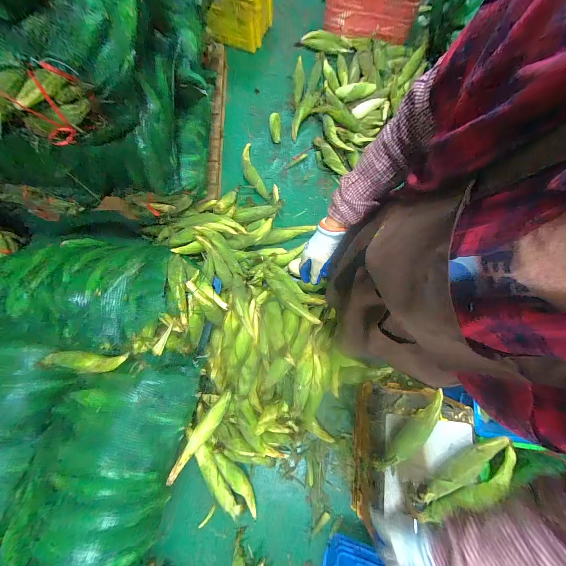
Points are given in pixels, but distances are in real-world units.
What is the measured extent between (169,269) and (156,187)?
1.203 feet

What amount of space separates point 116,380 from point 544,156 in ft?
3.980

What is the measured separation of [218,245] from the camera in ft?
4.183

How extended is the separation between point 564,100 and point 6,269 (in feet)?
5.885

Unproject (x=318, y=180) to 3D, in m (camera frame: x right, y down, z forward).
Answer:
(0.219, -0.641, 1.548)

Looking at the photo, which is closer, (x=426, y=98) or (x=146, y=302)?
(x=426, y=98)

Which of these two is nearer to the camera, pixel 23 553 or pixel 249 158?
pixel 23 553

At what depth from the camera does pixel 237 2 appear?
5.243 ft

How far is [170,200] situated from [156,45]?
55.8 cm

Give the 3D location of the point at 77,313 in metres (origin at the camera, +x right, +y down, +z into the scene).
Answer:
(-0.813, 0.122, 0.985)

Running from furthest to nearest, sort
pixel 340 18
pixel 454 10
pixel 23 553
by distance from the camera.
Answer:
pixel 340 18, pixel 454 10, pixel 23 553

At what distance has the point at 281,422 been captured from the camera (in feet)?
3.905

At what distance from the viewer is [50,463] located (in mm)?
863

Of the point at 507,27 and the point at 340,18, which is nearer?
the point at 507,27

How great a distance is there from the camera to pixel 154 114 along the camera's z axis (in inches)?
36.99

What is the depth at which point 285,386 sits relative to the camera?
1.046 metres

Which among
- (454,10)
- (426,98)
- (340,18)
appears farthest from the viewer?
(340,18)

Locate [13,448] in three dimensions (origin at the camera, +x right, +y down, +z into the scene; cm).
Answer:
(-102.4, 63.0, 94.6)

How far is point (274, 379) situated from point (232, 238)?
2.509 ft

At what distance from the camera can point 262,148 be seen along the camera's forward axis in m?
1.612

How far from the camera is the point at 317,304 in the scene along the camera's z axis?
117.9 cm

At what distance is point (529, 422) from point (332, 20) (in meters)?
2.560

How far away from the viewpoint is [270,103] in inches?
75.40
